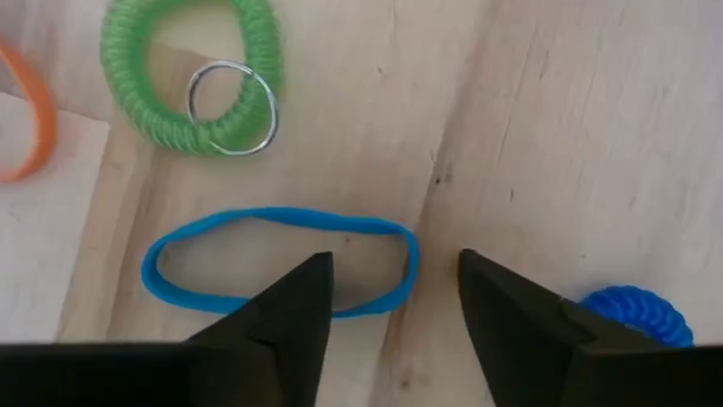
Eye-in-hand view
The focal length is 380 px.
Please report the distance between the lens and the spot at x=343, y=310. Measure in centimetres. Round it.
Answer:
11 centimetres
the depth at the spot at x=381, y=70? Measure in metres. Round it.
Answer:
0.11 metres
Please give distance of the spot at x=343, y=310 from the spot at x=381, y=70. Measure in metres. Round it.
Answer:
0.07 metres
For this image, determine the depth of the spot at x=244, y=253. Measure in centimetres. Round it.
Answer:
11 centimetres
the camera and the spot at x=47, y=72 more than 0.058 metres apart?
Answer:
Yes
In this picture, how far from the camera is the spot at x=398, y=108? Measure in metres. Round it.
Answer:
0.11 metres
